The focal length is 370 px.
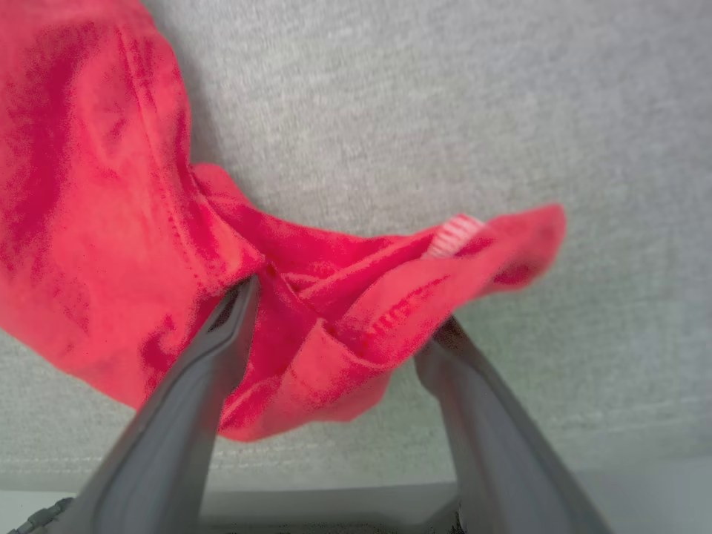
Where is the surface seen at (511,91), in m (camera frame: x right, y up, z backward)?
(0.047, 0.054, -0.113)

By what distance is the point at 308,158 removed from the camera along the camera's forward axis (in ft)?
0.41

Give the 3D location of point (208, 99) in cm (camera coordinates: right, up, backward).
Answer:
(-5.4, 6.1, -12.5)

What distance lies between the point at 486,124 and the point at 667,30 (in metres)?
0.06

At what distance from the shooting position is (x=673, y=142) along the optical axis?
105mm

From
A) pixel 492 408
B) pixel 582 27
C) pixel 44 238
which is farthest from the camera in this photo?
pixel 44 238

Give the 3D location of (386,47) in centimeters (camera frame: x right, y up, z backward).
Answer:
(1.0, 7.0, -11.5)

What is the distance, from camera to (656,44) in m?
0.11

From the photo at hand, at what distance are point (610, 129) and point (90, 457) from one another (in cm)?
23.5

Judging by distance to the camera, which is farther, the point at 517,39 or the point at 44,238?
the point at 44,238

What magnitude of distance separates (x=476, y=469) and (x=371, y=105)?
0.345 feet

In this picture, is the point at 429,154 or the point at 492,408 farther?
the point at 429,154

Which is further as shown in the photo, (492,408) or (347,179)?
(347,179)

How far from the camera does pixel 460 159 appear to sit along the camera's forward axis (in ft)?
0.39

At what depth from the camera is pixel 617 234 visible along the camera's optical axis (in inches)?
4.27

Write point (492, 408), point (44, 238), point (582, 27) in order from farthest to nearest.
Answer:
1. point (44, 238)
2. point (582, 27)
3. point (492, 408)

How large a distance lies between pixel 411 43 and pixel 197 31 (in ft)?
0.25

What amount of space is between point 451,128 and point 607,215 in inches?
2.05

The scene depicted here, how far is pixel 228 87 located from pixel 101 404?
5.57 inches

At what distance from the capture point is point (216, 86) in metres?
0.12

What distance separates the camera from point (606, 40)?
10.8 cm

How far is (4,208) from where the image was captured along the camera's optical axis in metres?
0.13

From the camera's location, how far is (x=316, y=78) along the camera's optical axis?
0.392ft
